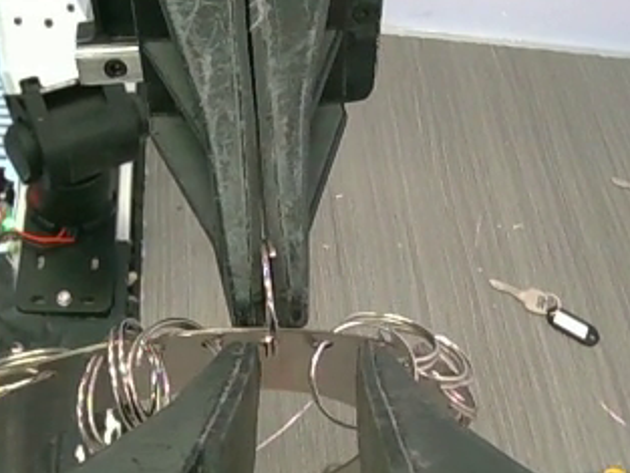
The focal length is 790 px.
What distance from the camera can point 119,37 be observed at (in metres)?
0.210

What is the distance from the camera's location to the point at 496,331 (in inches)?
25.59

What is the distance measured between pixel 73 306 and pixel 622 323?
45.6cm

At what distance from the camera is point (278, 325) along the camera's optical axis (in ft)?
0.511

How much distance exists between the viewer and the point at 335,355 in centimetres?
16.4

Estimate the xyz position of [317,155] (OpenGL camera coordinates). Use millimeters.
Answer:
(1, 19, -194)

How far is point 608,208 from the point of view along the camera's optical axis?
756mm

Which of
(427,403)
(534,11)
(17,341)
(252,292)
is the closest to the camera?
(427,403)

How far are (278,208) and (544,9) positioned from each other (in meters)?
0.841

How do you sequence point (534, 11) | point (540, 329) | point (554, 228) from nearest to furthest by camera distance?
point (540, 329)
point (554, 228)
point (534, 11)

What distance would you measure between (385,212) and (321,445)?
0.227m

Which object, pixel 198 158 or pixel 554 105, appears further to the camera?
pixel 554 105

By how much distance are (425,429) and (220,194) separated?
72 mm

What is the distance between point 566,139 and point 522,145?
0.172 ft

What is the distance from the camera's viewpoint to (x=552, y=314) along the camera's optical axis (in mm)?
668

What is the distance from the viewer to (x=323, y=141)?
198 mm

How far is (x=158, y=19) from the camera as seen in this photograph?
18.5 cm

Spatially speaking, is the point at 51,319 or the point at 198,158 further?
the point at 51,319

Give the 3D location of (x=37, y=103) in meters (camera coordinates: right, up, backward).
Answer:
(-0.175, 0.083, -0.499)

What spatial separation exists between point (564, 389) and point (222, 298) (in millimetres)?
283

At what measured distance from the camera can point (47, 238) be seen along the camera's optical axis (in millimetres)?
600

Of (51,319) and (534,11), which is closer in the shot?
(51,319)

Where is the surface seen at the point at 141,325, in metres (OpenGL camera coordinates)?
(-0.130, -0.067, -0.593)
